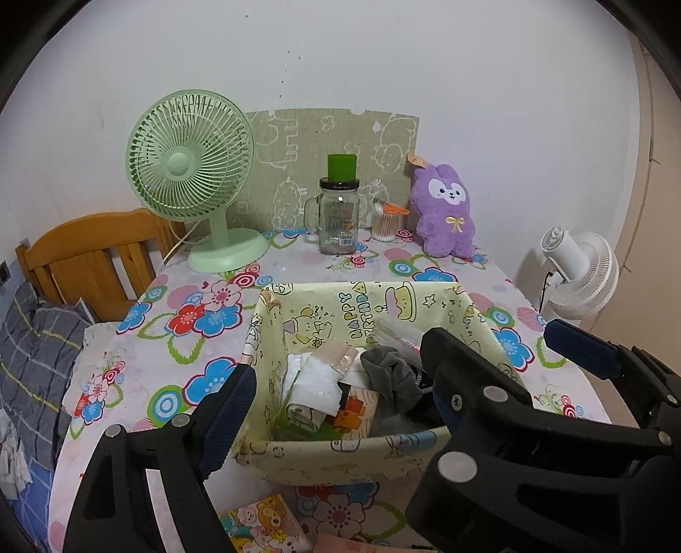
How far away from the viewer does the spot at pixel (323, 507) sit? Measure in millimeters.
The spot at pixel (323, 507) sits about 162 millimeters away.

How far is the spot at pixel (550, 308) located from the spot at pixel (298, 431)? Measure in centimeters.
Looks like 82.3 centimeters.

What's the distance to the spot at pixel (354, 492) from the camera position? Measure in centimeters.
About 17.3 centimeters.

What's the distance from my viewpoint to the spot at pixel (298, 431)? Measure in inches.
The camera is 6.7 inches from the spot at pixel (298, 431).

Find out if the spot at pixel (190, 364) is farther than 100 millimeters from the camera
yes

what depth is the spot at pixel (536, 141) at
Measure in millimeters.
That's 485 millimeters.

